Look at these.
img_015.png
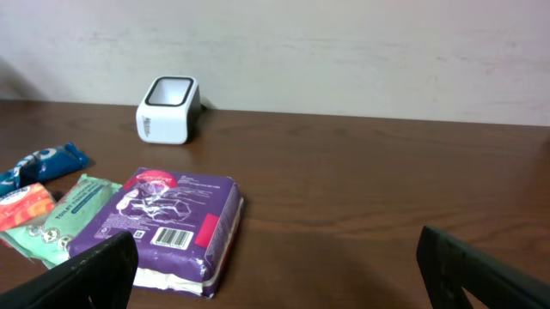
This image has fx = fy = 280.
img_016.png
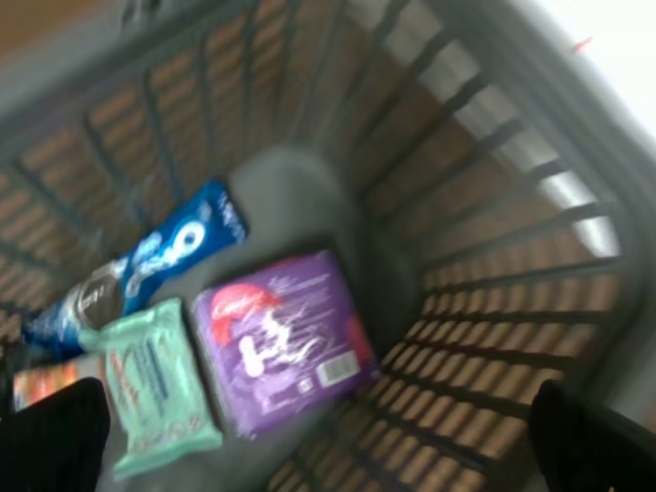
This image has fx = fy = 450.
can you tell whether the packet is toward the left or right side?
left
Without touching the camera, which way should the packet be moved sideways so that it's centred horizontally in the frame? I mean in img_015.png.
right
